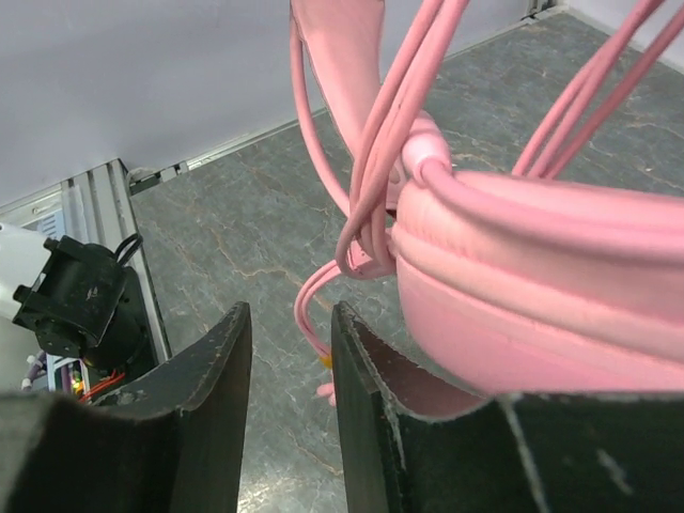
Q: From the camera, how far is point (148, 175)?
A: 647 millimetres
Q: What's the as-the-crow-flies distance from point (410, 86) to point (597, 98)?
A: 608 millimetres
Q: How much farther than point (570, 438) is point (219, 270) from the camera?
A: 483 millimetres
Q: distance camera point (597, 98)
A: 612 millimetres
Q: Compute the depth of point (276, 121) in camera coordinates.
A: 685 millimetres
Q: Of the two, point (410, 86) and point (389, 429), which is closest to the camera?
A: point (389, 429)
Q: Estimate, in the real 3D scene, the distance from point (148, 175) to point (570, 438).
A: 695 millimetres
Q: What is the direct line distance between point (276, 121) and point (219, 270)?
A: 279 millimetres
